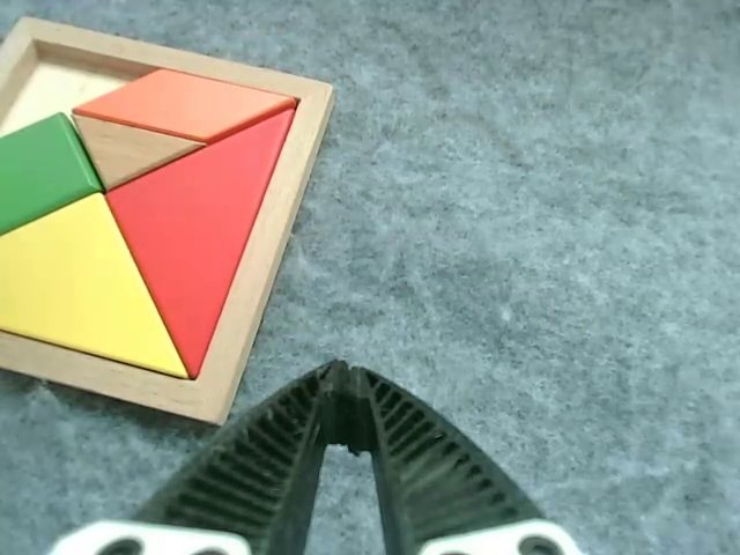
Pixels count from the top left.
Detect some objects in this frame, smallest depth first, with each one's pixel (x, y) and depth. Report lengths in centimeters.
1. yellow triangle block: [69, 278]; 15.5 cm
2. red triangle block: [186, 223]; 16.2 cm
3. wooden puzzle tray: [150, 195]; 16.5 cm
4. green block: [45, 167]; 16.7 cm
5. natural wood triangle block: [119, 153]; 17.0 cm
6. orange parallelogram block: [198, 109]; 17.7 cm

